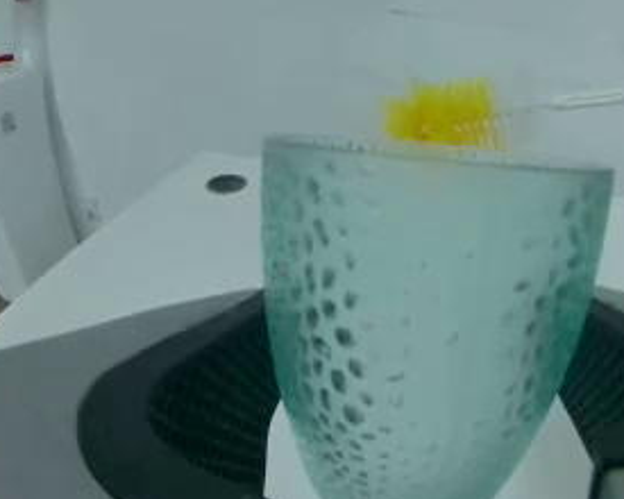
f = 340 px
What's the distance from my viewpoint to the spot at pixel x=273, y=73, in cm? 75.6cm
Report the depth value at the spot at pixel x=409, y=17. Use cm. 59.3cm
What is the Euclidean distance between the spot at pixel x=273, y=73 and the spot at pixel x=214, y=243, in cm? 49.6cm
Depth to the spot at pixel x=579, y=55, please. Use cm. 52.7cm
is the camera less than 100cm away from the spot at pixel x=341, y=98 yes
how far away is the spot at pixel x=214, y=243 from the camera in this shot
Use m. 0.466m
